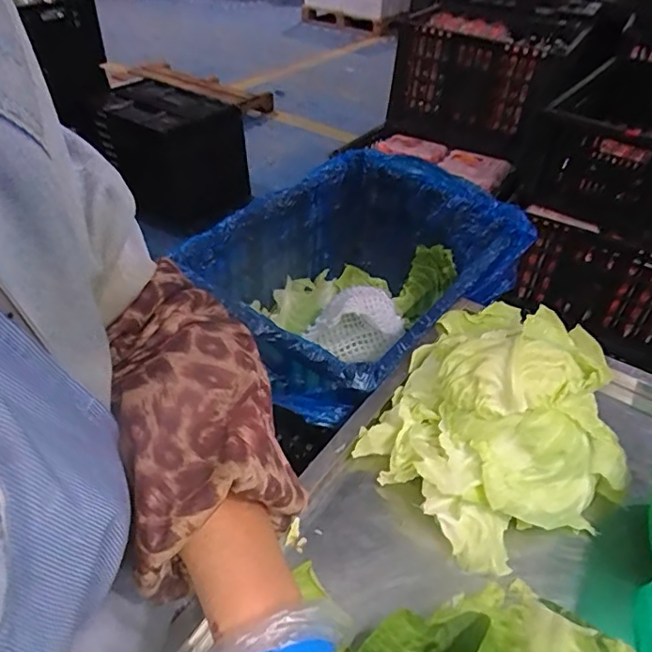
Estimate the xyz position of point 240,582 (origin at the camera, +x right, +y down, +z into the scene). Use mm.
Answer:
(-41, 122, 252)

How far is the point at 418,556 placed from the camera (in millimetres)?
461

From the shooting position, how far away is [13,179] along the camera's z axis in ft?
0.677

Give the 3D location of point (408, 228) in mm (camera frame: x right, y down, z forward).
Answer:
(150, -178, 971)

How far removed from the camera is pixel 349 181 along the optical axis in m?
0.969

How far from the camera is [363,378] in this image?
0.566m

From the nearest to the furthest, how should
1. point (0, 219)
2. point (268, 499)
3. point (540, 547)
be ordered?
point (0, 219), point (268, 499), point (540, 547)

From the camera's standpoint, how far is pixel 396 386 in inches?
22.71

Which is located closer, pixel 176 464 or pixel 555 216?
pixel 176 464

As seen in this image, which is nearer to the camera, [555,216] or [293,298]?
[293,298]

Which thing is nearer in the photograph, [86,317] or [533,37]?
[86,317]

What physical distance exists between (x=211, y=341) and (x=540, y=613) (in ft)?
0.913

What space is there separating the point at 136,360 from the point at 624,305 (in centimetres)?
125.4

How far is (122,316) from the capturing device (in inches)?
11.65

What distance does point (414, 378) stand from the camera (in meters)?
0.569

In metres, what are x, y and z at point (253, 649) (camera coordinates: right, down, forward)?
(-0.031, 0.138, 0.226)

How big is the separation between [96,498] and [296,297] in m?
0.703

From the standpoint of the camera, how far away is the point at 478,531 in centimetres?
46.0

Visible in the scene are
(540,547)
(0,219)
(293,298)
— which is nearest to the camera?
(0,219)

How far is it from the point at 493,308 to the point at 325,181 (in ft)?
1.288

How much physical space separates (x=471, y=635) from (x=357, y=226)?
764 millimetres

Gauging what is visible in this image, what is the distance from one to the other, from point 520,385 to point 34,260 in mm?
384

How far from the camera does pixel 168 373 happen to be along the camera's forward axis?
0.299m
